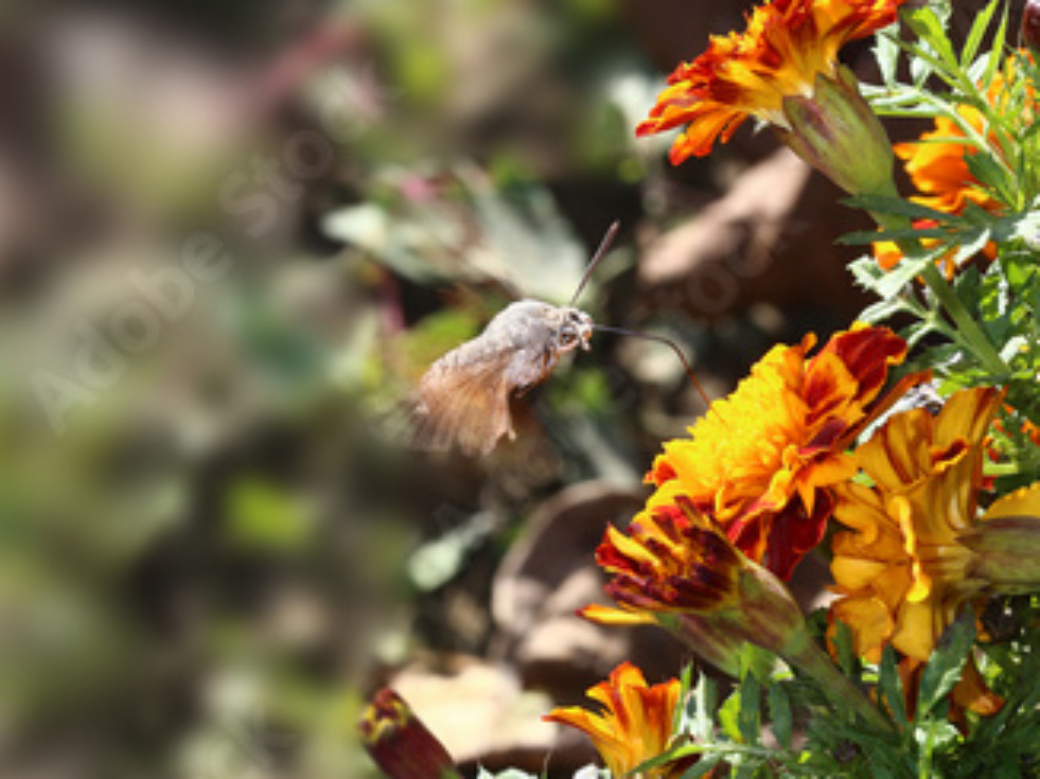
Question: Using depth, how far is the unopened flower bud @ (x=415, y=755) from the furry moth body @ (x=494, y=376)?
Answer: Roughly 0.072 m

Question: In three-dimensional space, how far apart are the spot at (x=510, y=351) and the spot at (x=955, y=608)?
Answer: Roughly 0.119 m

Question: The furry moth body: more than 0.61 m from the lens or not?
Answer: No

Question: Can you tell if the unopened flower bud @ (x=415, y=755) is more than 0.3 m away from the camera?
Answer: Yes

Question: What's the z-distance of the spot at (x=955, y=608) from the camera?
Answer: Roughly 0.341 m

Question: Can you tell if the spot at (x=510, y=351) is closer to the camera than the spot at (x=742, y=100)?
Answer: No

